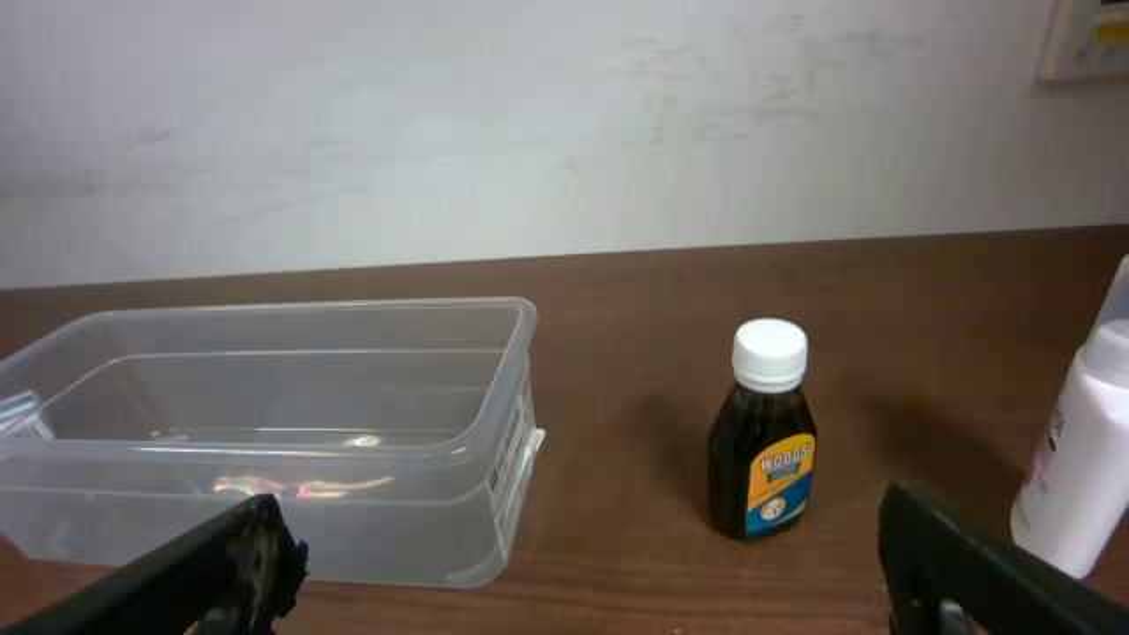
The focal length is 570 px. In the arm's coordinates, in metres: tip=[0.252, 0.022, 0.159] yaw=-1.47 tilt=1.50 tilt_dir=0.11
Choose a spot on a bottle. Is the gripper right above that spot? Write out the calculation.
Bottle: at (762, 434)
Going straight down, the gripper lands: below the image
Error right in the image: about 0.079 m
Error up in the image: about 0.131 m
Image right, in the arm's axes = (cos(yaw), sin(yaw)) = (cos(-1.47), sin(-1.47)) = (0.101, -0.995)
Image up, in the arm's axes = (-sin(yaw), cos(yaw)) = (0.995, 0.101)
Move = error right * image right + error up * image up = 0.079 * (0.101, -0.995) + 0.131 * (0.995, 0.101) = (0.138, -0.065) m
Target = tip + move = (0.252, 0.022) + (0.138, -0.065) = (0.390, -0.043) m
Distance to move = sqrt(0.138^2 + (-0.065)^2) = 0.153 m
Lined up (within 0.02 m)? 0.153 >= 0.02, so no
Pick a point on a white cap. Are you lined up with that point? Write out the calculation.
White cap: at (770, 343)
Going straight down, the gripper lands: below the image
Error right in the image: about 0.082 m
Error up in the image: about 0.142 m
Image right, in the arm's axes = (cos(yaw), sin(yaw)) = (cos(-1.47), sin(-1.47)) = (0.101, -0.995)
Image up, in the arm's axes = (-sin(yaw), cos(yaw)) = (0.995, 0.101)
Move = error right * image right + error up * image up = 0.082 * (0.101, -0.995) + 0.142 * (0.995, 0.101) = (0.150, -0.067) m
Target = tip + move = (0.252, 0.022) + (0.150, -0.067) = (0.402, -0.045) m
Distance to move = sqrt(0.150^2 + (-0.067)^2) = 0.164 m
Lined up (within 0.02 m)? 0.164 >= 0.02, so no
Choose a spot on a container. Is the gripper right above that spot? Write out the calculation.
Container: at (346, 406)
Going straight down, the gripper lands: below the image
Error right in the image: about -0.165 m
Error up in the image: about 0.244 m
Image right, in the arm's axes = (cos(yaw), sin(yaw)) = (cos(-1.47), sin(-1.47)) = (0.101, -0.995)
Image up, in the arm's axes = (-sin(yaw), cos(yaw)) = (0.995, 0.101)
Move = error right * image right + error up * image up = -0.165 * (0.101, -0.995) + 0.244 * (0.995, 0.101) = (0.226, 0.189) m
Target = tip + move = (0.252, 0.022) + (0.226, 0.189) = (0.478, 0.211) m
Distance to move = sqrt(0.226^2 + 0.189^2) = 0.295 m
Lined up (within 0.02 m)? 0.295 >= 0.02, so no
